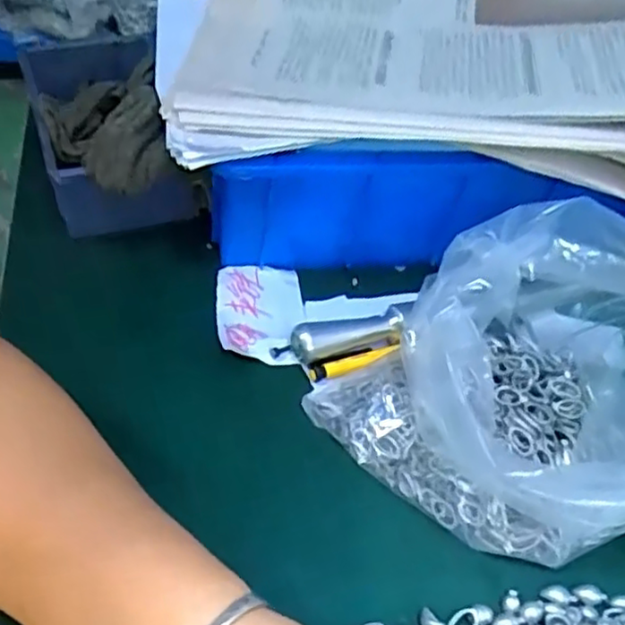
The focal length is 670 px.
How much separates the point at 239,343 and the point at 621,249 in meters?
0.19

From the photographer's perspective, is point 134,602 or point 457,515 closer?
point 134,602

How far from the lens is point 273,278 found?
1.388ft

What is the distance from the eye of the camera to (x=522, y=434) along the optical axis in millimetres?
336

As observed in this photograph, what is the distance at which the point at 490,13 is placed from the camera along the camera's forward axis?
443 mm

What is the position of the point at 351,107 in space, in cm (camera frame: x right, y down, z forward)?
(1.7, -10.0, 36.1)

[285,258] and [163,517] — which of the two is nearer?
[163,517]

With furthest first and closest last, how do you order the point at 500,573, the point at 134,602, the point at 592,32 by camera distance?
the point at 592,32
the point at 500,573
the point at 134,602

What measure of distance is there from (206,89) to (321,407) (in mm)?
178

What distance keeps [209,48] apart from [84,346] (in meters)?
0.18

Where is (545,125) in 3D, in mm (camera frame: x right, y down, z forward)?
(108, -86, 355)

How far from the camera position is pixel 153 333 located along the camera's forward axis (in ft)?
1.22

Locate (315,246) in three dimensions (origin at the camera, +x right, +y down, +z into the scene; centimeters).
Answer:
(0.0, -3.9, 43.5)

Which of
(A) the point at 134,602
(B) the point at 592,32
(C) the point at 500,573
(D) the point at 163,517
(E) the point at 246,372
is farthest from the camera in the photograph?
(B) the point at 592,32

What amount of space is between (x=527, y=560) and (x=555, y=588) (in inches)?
0.65

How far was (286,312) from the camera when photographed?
403mm

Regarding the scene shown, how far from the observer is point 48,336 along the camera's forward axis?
1.185 ft

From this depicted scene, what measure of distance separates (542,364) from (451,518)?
0.10 m

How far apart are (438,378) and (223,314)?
0.13m

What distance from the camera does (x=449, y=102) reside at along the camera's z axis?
14.28 inches

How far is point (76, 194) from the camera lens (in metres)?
0.40

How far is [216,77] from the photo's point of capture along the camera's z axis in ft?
1.23

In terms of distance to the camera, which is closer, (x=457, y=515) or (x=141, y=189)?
(x=457, y=515)
